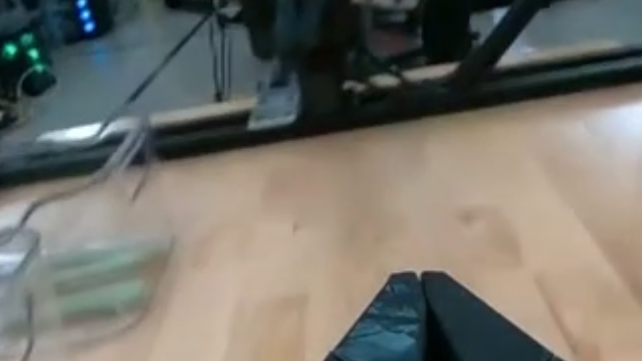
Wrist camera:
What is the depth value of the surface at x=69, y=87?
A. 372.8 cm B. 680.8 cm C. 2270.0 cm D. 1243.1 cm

A

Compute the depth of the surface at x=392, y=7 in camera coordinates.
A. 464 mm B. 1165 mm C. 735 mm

A

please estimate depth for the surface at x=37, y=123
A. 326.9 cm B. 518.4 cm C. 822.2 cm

A

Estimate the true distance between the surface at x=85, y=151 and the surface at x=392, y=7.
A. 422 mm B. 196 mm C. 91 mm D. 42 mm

A

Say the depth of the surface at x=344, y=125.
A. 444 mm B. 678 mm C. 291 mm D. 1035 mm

B

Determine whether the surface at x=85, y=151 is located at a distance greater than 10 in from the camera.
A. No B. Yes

B

